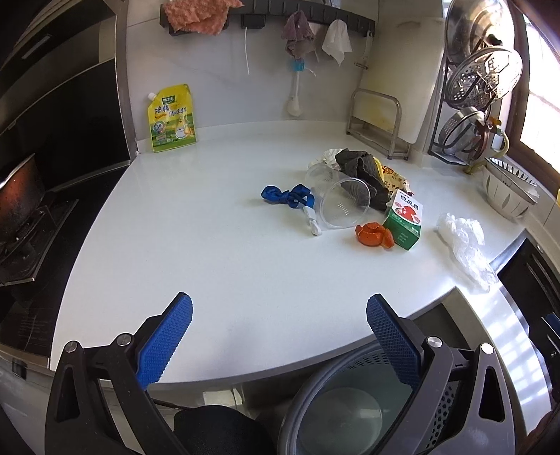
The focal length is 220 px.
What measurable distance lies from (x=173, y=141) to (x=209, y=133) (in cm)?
10.8

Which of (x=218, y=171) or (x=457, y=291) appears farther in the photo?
(x=218, y=171)

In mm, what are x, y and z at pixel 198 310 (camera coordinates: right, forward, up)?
(-75, 179, -76)

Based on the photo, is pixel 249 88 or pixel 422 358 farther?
pixel 249 88

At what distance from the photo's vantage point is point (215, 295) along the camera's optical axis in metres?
0.19

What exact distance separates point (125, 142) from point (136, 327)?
19.27 inches

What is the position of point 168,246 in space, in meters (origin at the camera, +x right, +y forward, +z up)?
(-0.137, 0.240, -0.022)

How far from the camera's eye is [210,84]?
0.47 m

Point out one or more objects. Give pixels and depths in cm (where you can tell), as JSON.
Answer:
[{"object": "green-and-white carton", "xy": [403, 222], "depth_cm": 24.5}, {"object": "dark grey rag", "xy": [361, 170], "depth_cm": 26.8}, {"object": "yellow pouch", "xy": [172, 119], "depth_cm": 48.1}, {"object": "tipped clear plastic cup", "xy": [342, 204]}, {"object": "white counter", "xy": [209, 245], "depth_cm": 24.5}, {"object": "pan", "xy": [18, 195]}]

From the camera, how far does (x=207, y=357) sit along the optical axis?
0.479ft

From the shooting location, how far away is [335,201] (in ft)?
0.93

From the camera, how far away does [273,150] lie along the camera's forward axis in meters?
0.49

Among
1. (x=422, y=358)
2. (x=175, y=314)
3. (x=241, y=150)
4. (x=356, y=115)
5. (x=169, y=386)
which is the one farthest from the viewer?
(x=356, y=115)

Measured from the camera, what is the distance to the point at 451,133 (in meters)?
0.38

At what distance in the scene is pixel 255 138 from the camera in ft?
1.86

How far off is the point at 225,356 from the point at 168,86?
61.6cm

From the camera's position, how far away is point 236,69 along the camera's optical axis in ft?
1.53

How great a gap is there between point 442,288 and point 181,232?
0.34 metres
